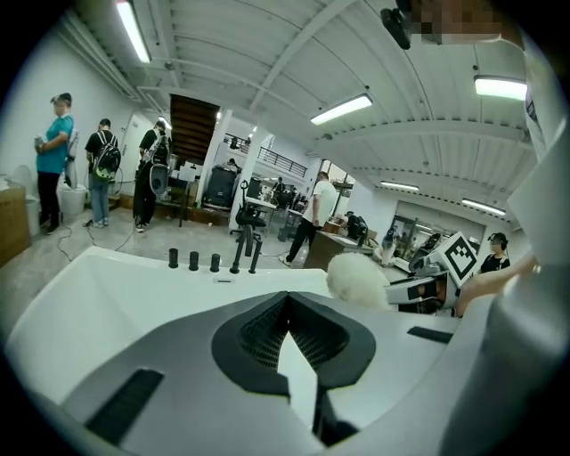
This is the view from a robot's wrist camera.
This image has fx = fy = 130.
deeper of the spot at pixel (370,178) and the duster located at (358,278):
The spot at pixel (370,178).
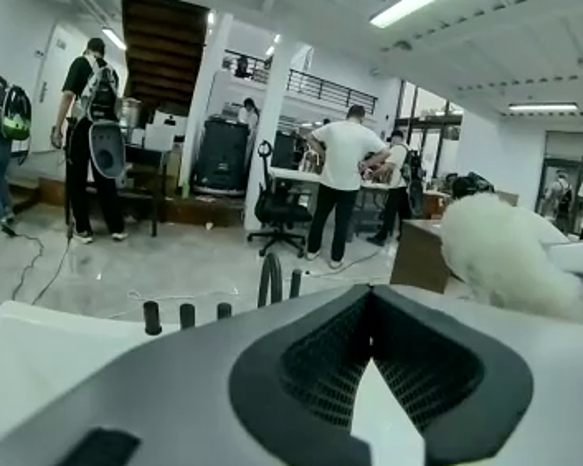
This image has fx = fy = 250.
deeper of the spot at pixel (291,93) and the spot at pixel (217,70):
The spot at pixel (291,93).
